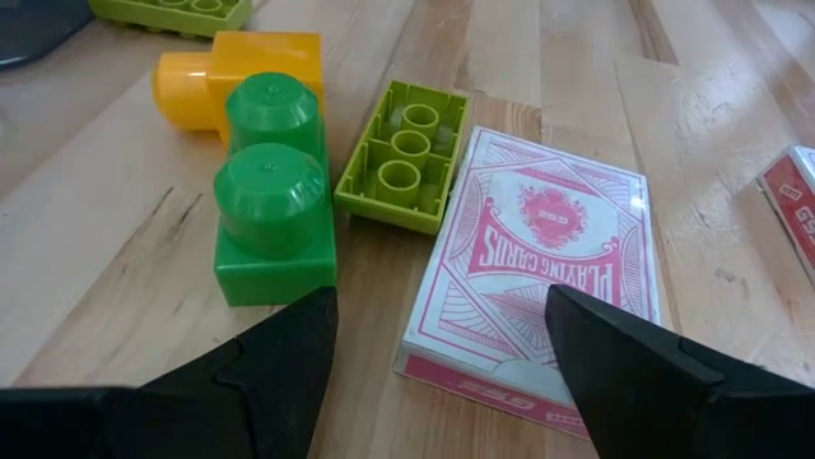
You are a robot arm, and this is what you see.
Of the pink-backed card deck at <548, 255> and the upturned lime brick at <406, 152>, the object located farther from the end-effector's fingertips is the upturned lime brick.
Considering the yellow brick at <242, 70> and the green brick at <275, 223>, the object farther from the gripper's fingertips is the yellow brick.
